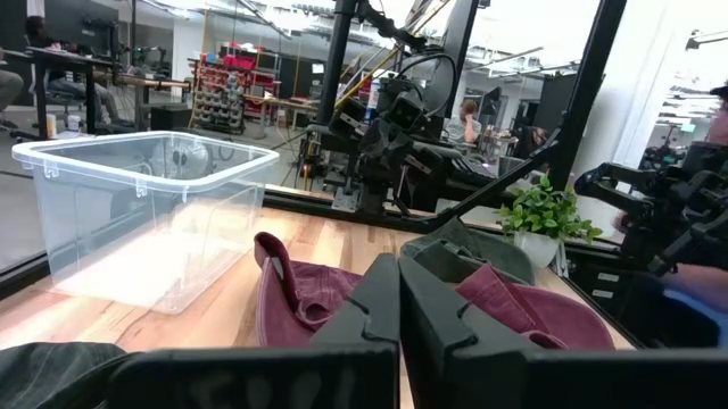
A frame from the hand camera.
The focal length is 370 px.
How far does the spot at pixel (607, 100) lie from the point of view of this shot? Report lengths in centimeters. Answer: 348.9
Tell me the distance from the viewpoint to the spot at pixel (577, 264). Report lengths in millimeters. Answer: 793
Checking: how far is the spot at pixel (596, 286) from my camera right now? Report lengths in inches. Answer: 32.0
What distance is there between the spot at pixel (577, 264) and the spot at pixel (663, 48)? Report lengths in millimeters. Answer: 3568
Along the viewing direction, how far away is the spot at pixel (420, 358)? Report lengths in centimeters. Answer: 7.8
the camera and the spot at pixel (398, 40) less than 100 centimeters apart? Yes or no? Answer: Yes
